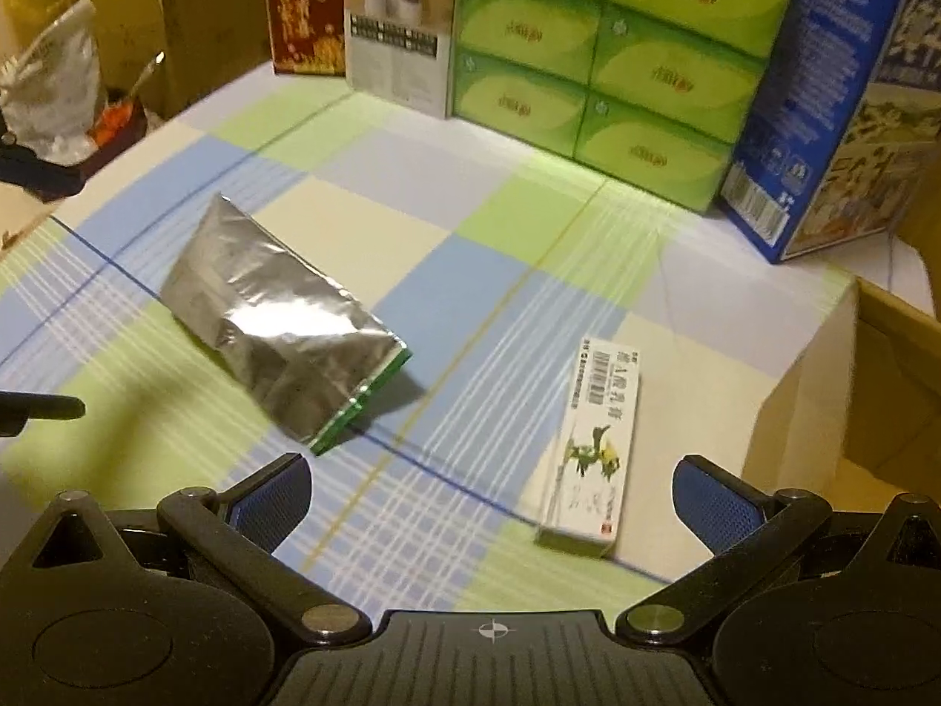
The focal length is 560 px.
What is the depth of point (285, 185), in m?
0.428
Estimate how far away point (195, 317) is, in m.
0.295
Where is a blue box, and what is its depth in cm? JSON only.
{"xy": [842, 103], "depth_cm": 31.0}
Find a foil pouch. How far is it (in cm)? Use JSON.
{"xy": [287, 324], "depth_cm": 28.8}
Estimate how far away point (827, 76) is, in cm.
31.2
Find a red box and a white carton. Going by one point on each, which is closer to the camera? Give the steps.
Red box: pixel (302, 10), depth ≈ 47.9 cm
White carton: pixel (594, 452), depth ≈ 27.5 cm
Comparison: 27.5 < 47.9
Answer: white carton
